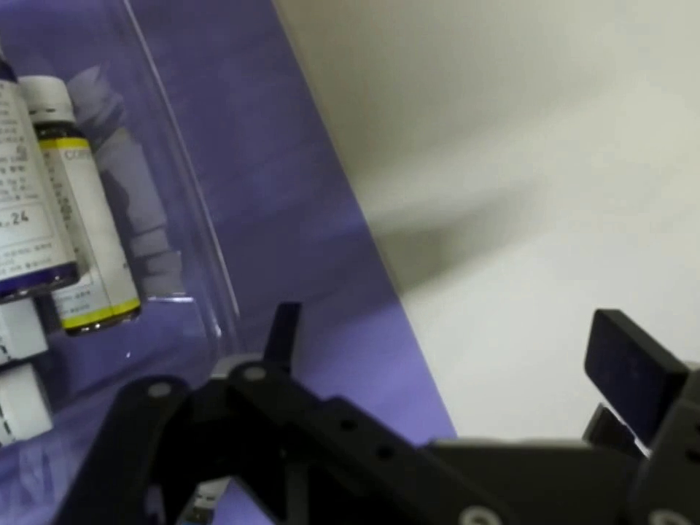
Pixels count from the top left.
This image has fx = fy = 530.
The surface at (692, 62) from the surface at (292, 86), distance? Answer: 301mm
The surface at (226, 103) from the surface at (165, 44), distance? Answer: 30mm
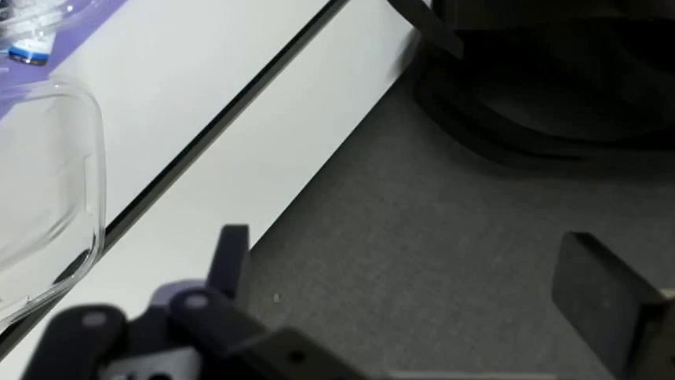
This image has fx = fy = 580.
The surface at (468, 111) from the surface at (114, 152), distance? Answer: 352mm
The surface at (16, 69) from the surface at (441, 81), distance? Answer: 427mm
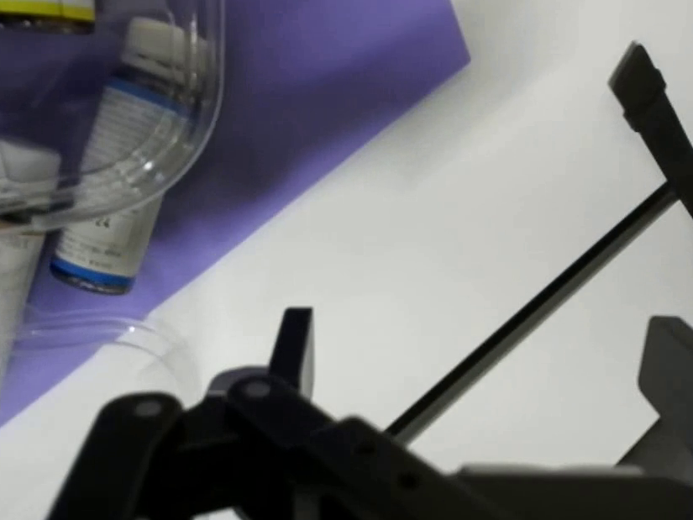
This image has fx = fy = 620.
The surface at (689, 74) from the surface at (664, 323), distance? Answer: 250mm
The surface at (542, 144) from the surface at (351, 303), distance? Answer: 122mm
